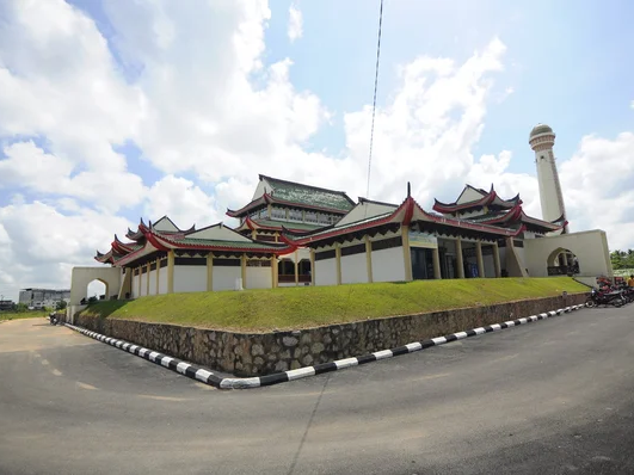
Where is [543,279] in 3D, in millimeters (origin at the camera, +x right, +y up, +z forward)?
(16322, -3062, 24377)

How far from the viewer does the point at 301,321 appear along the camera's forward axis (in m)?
9.06

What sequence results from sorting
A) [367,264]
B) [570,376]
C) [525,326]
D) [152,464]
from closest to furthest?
[152,464] < [570,376] < [525,326] < [367,264]

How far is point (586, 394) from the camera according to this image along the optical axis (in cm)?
530

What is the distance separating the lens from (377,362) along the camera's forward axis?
888 centimetres

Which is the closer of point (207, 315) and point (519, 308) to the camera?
point (207, 315)

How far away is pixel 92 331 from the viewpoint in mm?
23479

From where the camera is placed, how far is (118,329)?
17.5 m

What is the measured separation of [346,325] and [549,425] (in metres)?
5.45

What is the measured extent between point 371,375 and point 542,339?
20.5 feet

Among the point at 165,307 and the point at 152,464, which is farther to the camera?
the point at 165,307

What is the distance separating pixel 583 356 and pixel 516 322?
7.16 m

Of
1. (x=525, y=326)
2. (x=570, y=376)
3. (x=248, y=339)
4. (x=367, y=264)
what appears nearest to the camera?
(x=570, y=376)

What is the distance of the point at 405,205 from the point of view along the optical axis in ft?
58.5

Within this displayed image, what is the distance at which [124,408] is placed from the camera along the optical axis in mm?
6201

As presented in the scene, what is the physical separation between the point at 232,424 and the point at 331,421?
147 centimetres

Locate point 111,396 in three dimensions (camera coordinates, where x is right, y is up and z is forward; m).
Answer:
(-4.01, -3.13, 7.05)

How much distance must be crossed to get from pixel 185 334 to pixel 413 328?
272 inches

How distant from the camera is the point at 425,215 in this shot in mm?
18787

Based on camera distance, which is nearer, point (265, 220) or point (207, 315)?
point (207, 315)

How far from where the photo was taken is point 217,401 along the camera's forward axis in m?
6.43

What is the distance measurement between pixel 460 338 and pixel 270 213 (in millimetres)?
29599

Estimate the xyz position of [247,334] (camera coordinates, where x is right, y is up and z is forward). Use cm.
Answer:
(-157, -223, 809)
